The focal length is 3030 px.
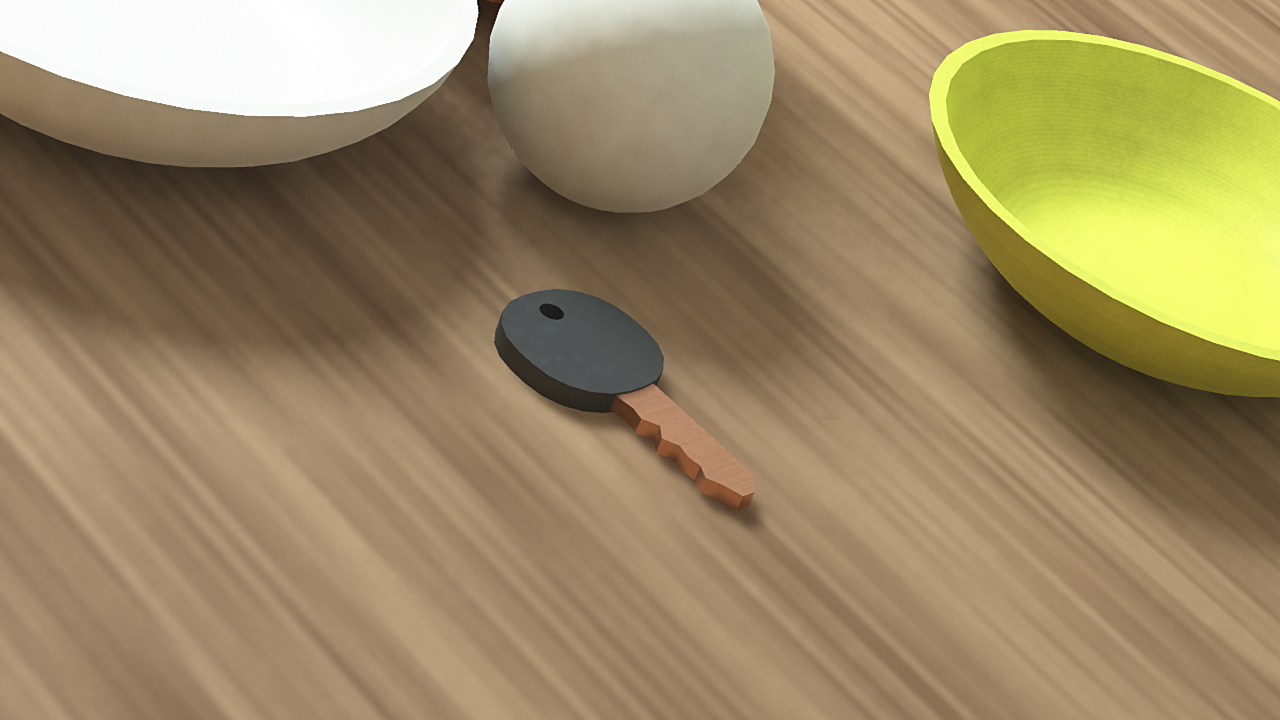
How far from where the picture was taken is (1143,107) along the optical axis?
0.553 metres

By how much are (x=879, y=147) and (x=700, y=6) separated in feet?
0.275

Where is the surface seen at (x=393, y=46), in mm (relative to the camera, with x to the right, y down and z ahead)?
(-40, -51, 488)

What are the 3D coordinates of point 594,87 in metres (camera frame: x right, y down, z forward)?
(-0.007, -0.042, 0.464)

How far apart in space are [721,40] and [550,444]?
0.073m

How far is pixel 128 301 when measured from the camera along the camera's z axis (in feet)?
1.417

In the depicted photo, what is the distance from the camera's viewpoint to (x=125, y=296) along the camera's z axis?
1.419 ft

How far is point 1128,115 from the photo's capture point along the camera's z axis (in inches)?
21.76

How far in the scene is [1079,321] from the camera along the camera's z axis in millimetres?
488

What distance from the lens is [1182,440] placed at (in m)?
0.495

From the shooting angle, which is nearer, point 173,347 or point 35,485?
point 35,485

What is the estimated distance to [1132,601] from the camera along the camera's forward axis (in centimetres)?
45.3

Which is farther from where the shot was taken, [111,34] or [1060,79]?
[1060,79]

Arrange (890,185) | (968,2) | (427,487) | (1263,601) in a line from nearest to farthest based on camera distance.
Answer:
(427,487), (1263,601), (890,185), (968,2)

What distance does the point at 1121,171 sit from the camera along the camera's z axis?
1.806 ft

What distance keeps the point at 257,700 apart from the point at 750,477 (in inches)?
3.76

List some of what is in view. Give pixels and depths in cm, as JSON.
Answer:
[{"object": "bowl", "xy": [1123, 199], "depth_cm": 54.7}]

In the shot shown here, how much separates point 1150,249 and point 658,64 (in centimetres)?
11.6
